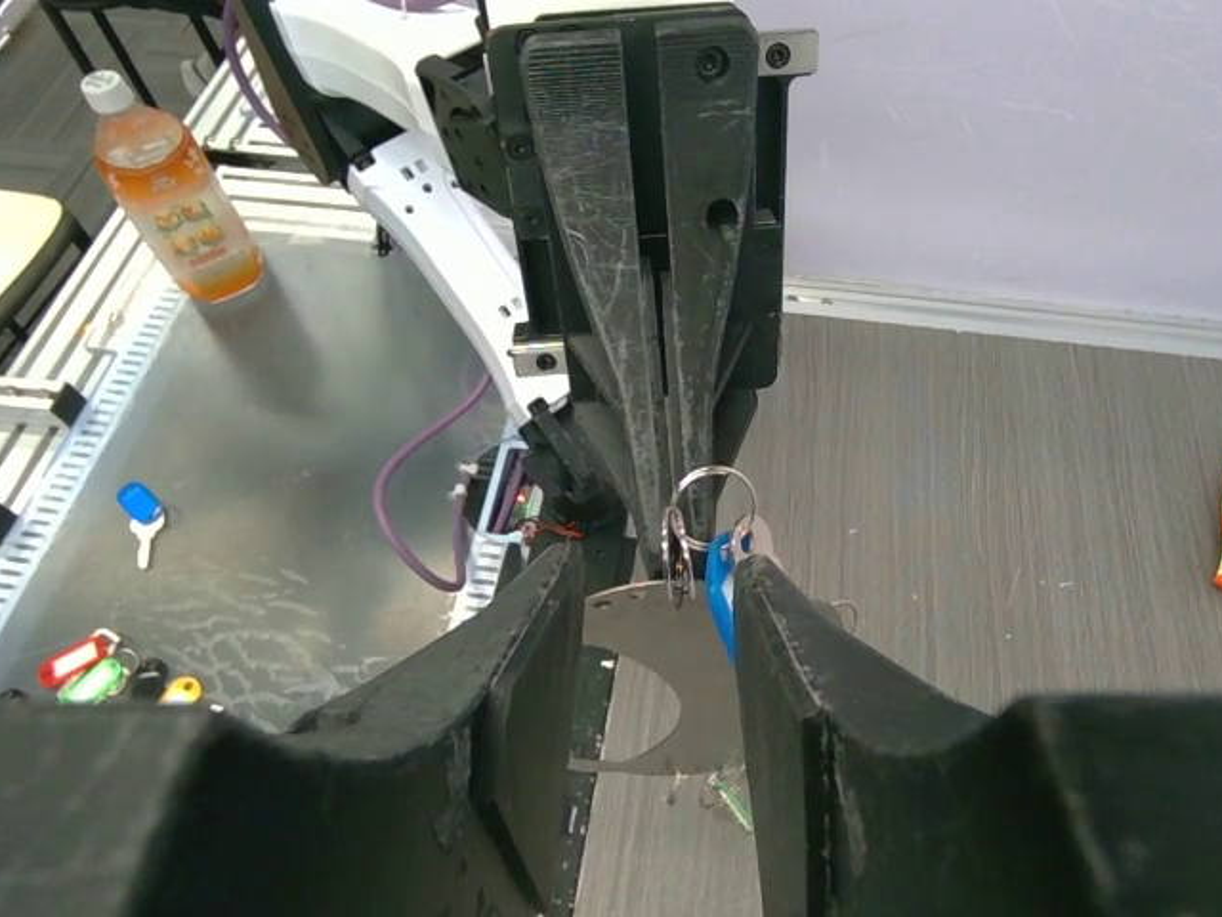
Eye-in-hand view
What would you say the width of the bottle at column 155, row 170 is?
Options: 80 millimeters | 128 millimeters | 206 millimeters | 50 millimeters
80 millimeters
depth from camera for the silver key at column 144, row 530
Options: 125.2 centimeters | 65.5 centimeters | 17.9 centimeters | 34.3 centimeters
65.5 centimeters
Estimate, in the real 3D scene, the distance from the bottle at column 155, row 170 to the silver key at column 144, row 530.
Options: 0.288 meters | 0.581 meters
0.288 meters
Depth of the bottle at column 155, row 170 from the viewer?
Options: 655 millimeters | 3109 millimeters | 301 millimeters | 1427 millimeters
655 millimeters
